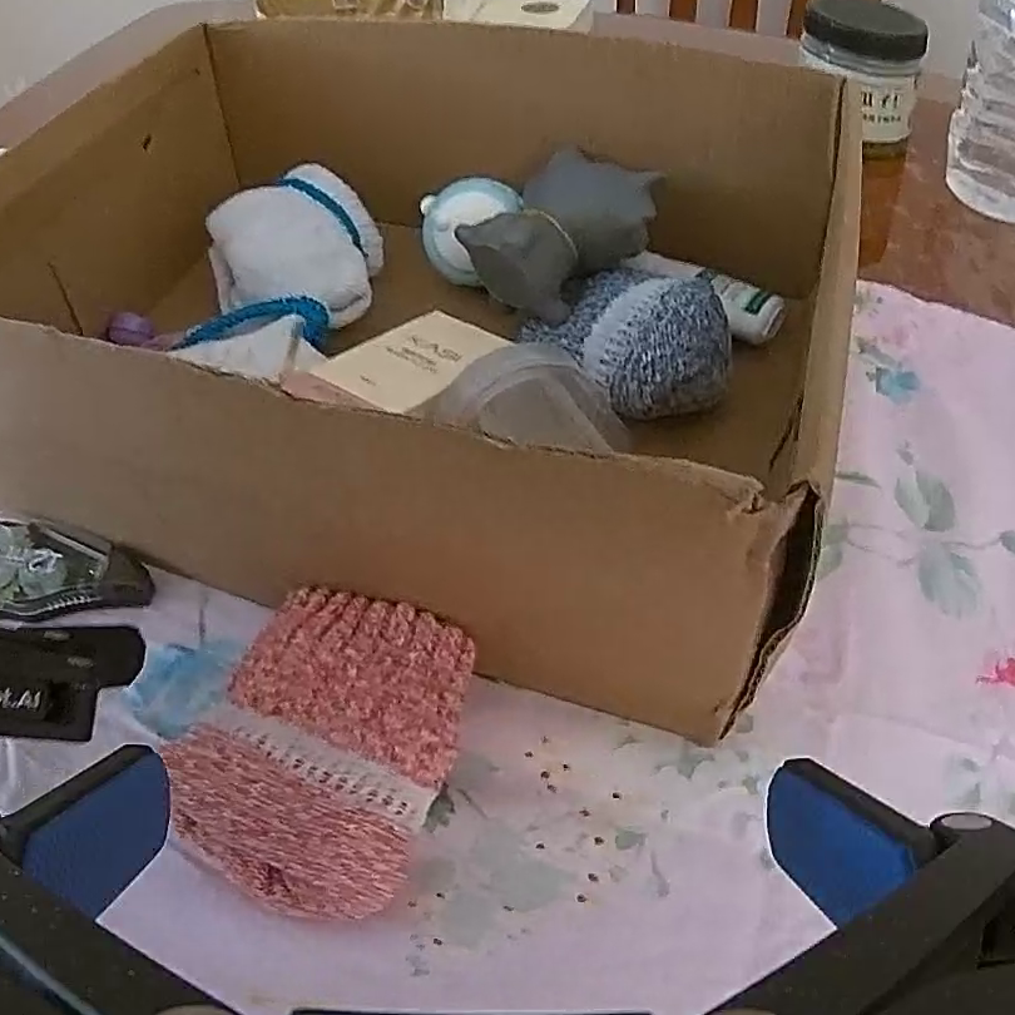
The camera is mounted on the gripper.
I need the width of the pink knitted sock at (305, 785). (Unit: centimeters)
Approximately 6.1 centimeters.
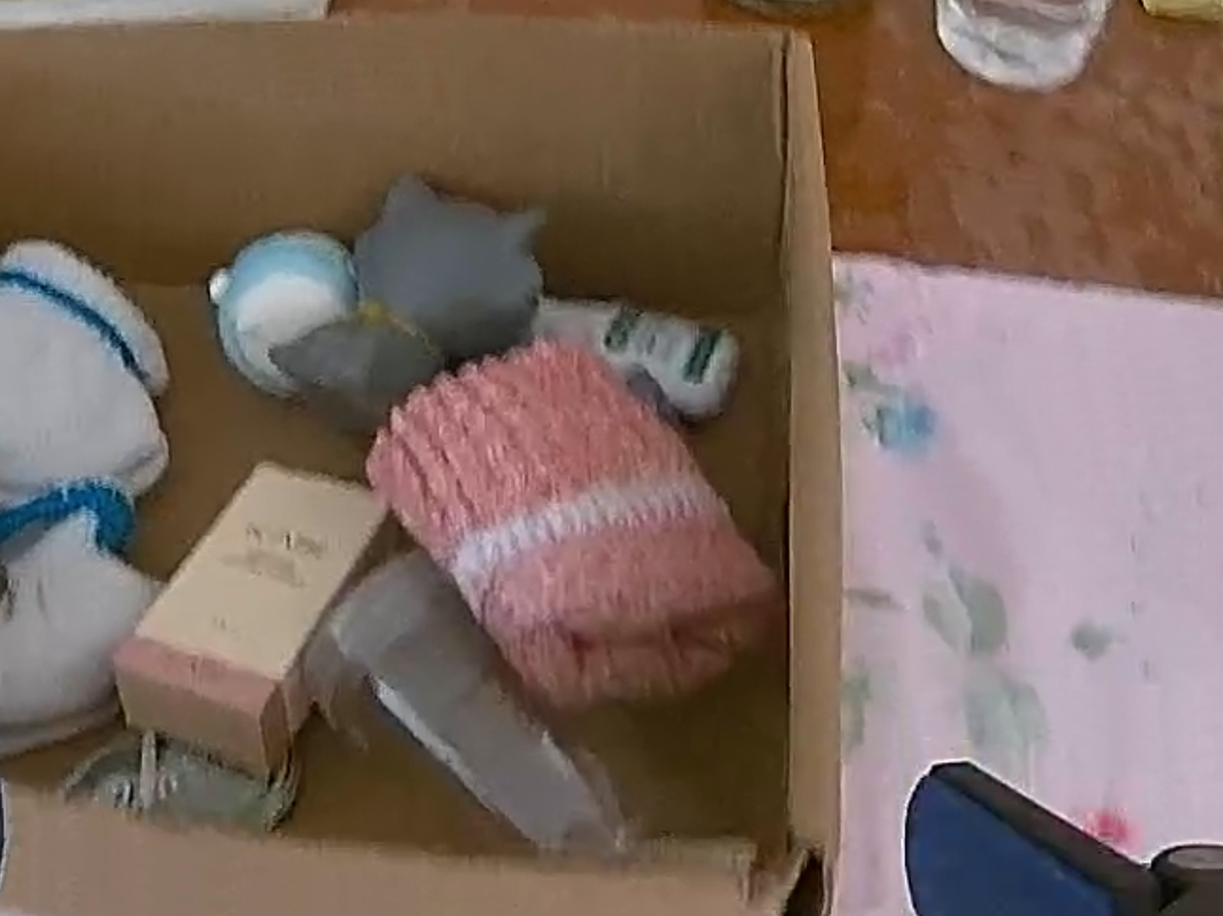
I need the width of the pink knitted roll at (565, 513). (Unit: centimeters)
Approximately 8.7 centimeters.
